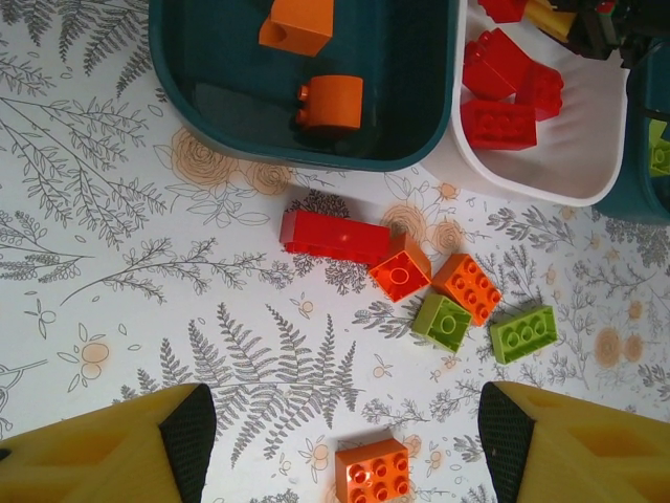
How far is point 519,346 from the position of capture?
0.342m

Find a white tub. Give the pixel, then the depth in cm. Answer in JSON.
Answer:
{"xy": [555, 168], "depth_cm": 34.6}

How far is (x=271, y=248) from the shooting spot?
0.264 meters

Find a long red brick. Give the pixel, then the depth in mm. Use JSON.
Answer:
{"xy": [335, 236], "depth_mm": 248}

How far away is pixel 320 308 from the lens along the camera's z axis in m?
0.277

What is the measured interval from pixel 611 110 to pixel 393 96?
0.177 meters

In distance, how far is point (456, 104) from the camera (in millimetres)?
242

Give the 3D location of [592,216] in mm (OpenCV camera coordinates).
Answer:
(245, -35, 390)

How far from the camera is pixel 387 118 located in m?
0.284

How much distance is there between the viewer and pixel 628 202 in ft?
1.125

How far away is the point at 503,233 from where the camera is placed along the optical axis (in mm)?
344

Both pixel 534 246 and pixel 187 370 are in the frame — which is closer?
pixel 187 370

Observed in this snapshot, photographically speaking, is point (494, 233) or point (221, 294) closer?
point (221, 294)

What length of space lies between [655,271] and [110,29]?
0.530m

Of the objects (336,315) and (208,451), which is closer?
(208,451)

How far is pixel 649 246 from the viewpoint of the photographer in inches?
16.79

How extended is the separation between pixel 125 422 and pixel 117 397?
0.610ft

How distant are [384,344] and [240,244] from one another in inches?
4.95

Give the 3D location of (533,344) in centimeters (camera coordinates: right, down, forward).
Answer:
(16.5, 7.8, 34.4)
